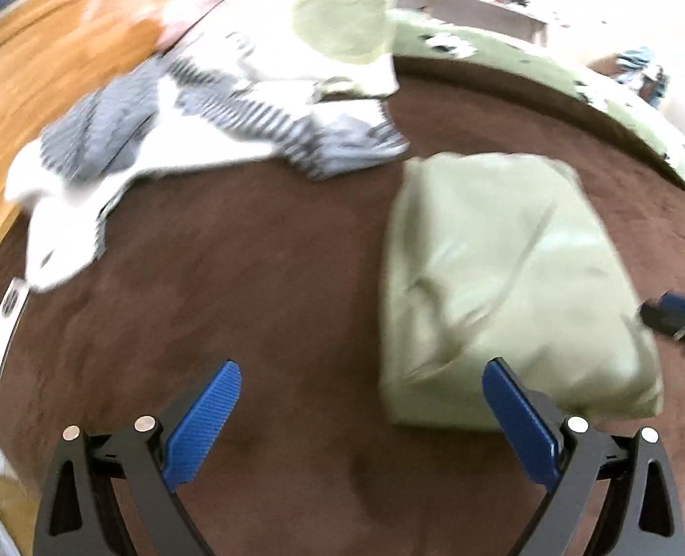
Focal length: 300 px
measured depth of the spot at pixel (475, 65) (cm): 51
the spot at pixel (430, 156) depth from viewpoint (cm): 40
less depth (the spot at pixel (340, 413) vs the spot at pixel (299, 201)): spot at pixel (340, 413)
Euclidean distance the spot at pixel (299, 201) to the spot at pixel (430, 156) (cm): 21
